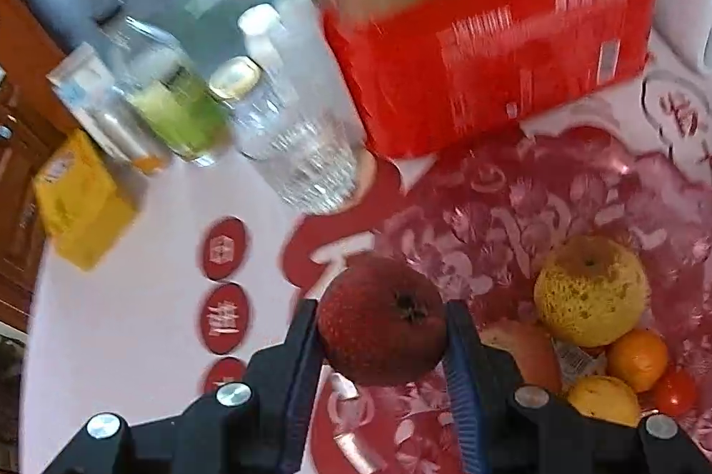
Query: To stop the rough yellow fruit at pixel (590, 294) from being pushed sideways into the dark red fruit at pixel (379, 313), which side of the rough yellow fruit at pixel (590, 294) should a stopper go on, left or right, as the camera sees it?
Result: left
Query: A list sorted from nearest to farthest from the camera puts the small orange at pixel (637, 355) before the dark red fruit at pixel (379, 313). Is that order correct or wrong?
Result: wrong
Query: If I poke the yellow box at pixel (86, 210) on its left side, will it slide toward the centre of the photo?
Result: yes
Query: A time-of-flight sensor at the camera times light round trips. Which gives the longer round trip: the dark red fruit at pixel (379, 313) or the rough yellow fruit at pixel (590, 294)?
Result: the rough yellow fruit
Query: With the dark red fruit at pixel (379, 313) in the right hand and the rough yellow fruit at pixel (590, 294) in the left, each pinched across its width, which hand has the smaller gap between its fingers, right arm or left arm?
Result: right arm
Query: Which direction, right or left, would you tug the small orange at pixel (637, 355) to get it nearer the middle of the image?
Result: left
